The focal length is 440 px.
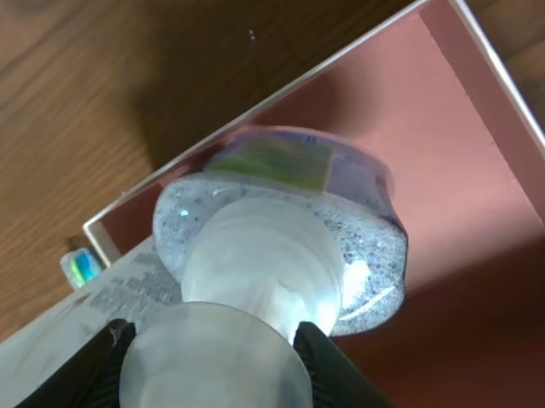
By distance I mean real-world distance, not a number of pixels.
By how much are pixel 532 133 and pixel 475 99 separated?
83mm

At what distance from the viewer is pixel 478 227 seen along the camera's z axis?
269 millimetres

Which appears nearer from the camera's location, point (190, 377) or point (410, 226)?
point (190, 377)

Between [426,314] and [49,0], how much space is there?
1.049 feet

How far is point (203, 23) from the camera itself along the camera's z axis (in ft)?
0.863

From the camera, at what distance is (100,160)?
11.90 inches

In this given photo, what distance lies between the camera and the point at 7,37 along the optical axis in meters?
0.287

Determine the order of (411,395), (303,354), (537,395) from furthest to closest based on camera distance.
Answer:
(411,395), (537,395), (303,354)

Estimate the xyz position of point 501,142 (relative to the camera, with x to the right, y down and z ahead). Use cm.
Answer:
(11.9, -3.3, 24.8)

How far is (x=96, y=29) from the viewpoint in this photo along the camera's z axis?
0.275m

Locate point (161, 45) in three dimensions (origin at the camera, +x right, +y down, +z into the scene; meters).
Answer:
(-0.071, -0.101, 0.271)

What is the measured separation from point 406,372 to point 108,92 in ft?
0.880

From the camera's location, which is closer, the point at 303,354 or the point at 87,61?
the point at 303,354

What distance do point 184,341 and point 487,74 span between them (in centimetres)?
16.0

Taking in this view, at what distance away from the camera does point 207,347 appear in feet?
0.264

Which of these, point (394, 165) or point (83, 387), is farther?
point (394, 165)

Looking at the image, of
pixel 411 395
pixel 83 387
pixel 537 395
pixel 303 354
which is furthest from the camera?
pixel 411 395

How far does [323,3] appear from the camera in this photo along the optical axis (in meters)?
0.249

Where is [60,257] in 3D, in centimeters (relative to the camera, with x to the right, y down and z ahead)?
(-17.1, 4.3, 33.4)

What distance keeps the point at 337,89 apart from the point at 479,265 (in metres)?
0.132

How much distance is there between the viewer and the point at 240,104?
0.898 ft

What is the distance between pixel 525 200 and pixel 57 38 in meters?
0.306

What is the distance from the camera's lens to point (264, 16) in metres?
0.257
